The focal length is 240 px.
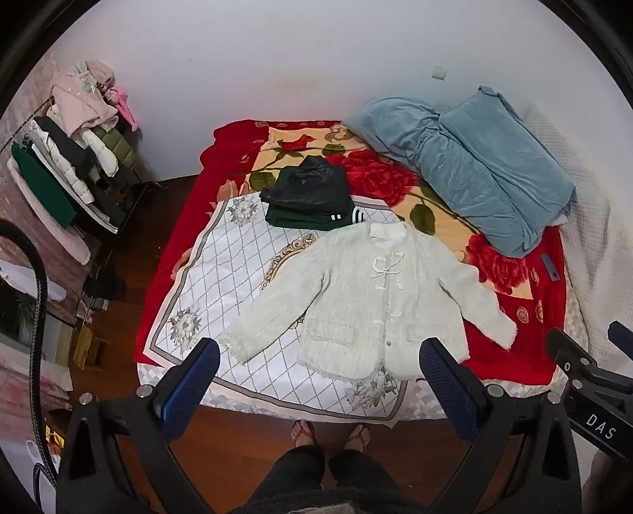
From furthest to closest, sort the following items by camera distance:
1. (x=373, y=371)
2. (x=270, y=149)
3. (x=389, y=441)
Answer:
(x=270, y=149) → (x=389, y=441) → (x=373, y=371)

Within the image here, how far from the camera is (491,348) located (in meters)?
0.598

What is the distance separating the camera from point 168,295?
2.384 ft

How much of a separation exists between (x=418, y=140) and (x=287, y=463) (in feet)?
4.141

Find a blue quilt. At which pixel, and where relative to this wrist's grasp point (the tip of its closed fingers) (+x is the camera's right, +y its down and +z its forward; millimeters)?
(483,170), offset (684, -434, 629)

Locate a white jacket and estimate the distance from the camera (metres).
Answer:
(368, 301), 0.715 metres

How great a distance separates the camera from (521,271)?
0.725 meters

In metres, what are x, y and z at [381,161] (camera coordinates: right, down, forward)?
(0.307, -0.498, 1.029)

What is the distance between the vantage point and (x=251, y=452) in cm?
84.3

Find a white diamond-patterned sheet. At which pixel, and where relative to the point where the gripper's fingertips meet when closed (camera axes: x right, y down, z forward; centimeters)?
[237,253], offset (-27.7, -8.5, 69.1)

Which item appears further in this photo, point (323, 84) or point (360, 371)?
point (323, 84)

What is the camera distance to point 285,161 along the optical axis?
1.070m

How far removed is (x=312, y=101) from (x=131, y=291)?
1630mm

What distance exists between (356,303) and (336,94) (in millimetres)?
1148

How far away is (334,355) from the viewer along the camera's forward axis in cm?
62.7

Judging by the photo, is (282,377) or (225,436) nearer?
(282,377)

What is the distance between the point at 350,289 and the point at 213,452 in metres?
1.023

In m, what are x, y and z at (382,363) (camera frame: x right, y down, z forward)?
(0.179, 0.262, 0.606)

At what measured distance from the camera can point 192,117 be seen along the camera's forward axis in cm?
120.0

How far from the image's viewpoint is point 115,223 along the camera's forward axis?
3.690 feet
